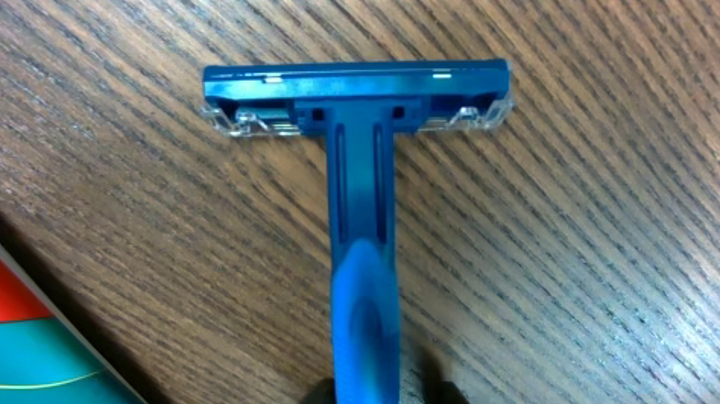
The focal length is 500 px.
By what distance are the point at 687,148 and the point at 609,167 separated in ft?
0.046

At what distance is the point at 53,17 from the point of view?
7.6 cm

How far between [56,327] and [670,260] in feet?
0.352

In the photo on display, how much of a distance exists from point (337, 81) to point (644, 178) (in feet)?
0.189

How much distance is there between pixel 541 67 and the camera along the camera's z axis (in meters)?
0.078

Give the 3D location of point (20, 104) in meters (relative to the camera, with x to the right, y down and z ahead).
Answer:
(-0.052, -0.015, 0.079)

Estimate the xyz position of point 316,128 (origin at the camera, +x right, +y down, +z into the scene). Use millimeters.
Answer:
(-6, -10, 72)

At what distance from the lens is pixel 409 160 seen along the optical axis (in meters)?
0.082

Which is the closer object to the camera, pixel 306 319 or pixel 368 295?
pixel 368 295

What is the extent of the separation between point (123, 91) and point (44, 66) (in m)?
0.012

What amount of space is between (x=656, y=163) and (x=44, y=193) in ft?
0.338

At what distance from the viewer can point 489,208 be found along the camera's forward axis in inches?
3.33

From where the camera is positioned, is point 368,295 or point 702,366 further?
point 702,366

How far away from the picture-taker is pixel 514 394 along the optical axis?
3.80 inches

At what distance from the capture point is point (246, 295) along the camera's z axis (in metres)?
0.089

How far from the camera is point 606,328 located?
0.301 feet

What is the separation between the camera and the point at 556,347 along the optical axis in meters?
0.093

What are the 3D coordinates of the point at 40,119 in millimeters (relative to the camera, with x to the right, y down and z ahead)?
(-49, -13, 80)

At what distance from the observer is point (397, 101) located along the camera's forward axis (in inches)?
2.63

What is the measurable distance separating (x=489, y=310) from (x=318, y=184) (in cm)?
4.0
